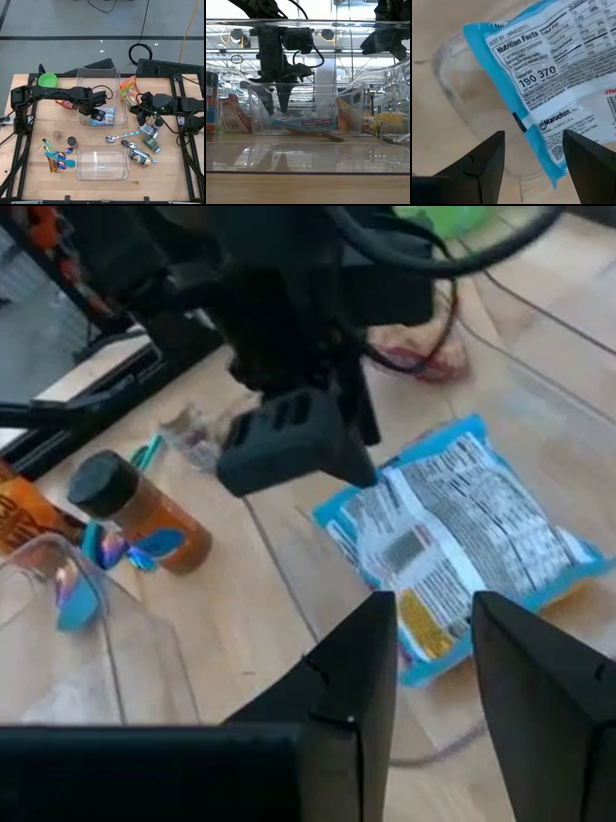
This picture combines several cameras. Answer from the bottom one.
1. How far must the end effector move forward until its tips are level with the blue-and-white ramen packet at pixel (464, 535)? No need to be exact. Use a full sentence.
Ignoring sideways offset, the blue-and-white ramen packet at pixel (464, 535) is ahead of the fingertips along the approach axis by 7in.
2. Check whether the blue-and-white ramen packet at pixel (464, 535) lies right of the TCP.
yes
